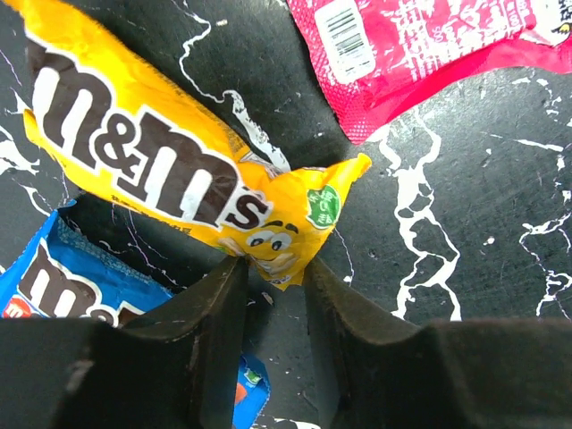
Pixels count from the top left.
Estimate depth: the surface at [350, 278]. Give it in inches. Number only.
6.1
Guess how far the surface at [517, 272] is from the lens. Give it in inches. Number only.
6.0
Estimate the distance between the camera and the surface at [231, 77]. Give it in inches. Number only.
4.7
